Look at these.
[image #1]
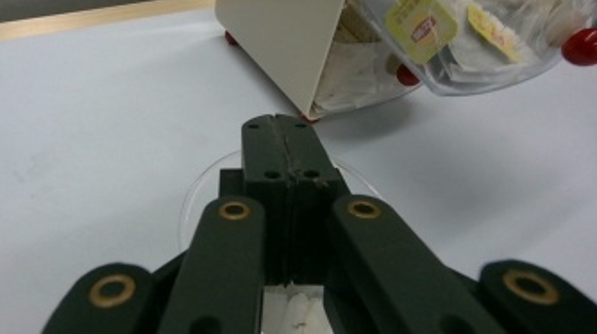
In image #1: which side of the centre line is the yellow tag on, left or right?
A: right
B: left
A: right
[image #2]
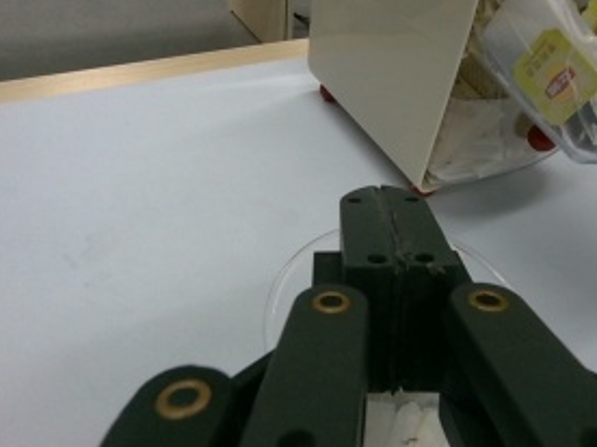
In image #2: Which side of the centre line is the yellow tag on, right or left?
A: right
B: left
A: right
